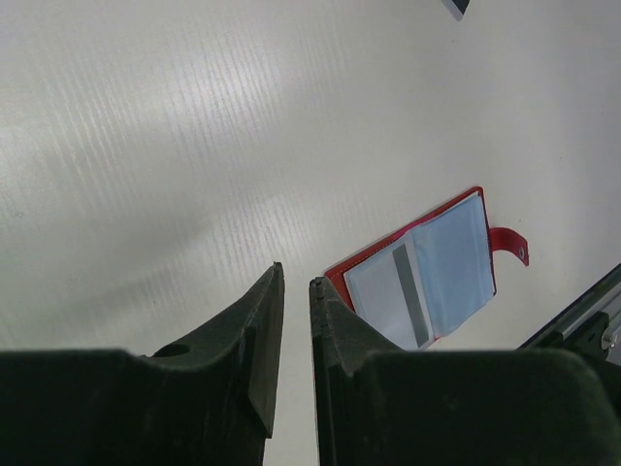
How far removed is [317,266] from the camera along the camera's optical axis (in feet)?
0.780

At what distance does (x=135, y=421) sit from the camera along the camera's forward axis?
1.51 inches

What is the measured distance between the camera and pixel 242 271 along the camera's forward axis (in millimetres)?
212

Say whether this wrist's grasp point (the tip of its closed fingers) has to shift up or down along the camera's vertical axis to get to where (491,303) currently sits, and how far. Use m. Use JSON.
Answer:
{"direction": "down", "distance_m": 0.041}

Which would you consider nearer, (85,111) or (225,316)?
(225,316)

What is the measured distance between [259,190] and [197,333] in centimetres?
12.9

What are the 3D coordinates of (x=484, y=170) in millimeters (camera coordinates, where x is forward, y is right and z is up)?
(308, 140, 55)

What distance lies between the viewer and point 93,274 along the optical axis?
174 mm

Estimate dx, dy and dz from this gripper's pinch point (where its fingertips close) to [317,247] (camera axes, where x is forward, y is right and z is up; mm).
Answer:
(86, 9, 13)

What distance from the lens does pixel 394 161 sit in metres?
0.257

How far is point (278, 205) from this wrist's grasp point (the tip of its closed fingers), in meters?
0.079

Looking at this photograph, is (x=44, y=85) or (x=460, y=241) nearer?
(x=44, y=85)

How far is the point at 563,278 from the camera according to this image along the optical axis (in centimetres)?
40.6

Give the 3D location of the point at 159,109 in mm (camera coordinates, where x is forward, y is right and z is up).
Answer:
(178, -72, 60)

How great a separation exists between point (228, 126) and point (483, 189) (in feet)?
0.700

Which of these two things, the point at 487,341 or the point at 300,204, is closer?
the point at 300,204

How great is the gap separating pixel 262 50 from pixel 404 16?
10.6cm

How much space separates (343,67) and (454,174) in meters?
0.122

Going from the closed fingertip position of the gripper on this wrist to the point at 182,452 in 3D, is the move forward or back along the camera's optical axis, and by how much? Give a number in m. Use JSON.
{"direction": "back", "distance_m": 0.098}

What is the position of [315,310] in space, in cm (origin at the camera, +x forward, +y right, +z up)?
(10.6, 0.1, -2.0)

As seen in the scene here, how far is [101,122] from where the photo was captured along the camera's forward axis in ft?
0.546

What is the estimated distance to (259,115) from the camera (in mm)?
203

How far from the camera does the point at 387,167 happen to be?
255 millimetres

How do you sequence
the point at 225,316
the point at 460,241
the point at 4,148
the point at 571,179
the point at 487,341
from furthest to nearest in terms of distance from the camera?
the point at 571,179, the point at 487,341, the point at 460,241, the point at 4,148, the point at 225,316

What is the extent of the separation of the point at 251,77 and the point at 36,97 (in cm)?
9.6

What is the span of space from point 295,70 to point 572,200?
0.337 m

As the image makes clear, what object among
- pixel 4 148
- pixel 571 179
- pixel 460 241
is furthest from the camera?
pixel 571 179
